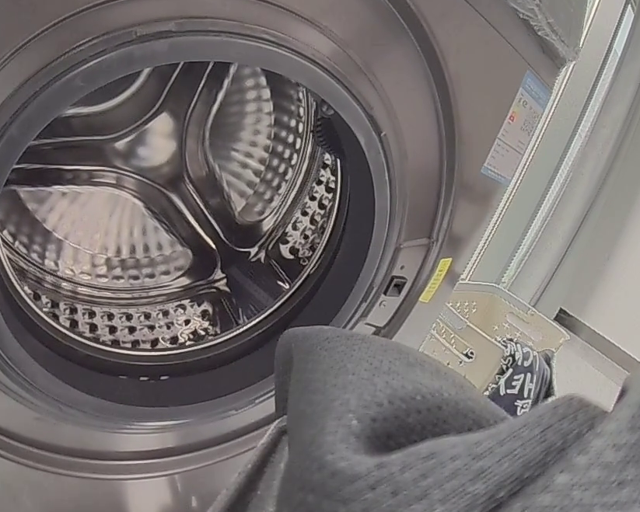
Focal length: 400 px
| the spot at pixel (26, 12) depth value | 148 mm |
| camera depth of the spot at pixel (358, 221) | 359 mm |
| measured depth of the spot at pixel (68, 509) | 327 mm |
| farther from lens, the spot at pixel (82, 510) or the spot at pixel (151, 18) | The spot at pixel (82, 510) |
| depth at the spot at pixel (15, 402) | 254 mm |
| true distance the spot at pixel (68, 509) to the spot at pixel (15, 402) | 159 mm |
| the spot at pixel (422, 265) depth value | 402 mm |
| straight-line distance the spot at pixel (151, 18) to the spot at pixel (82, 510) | 440 mm |
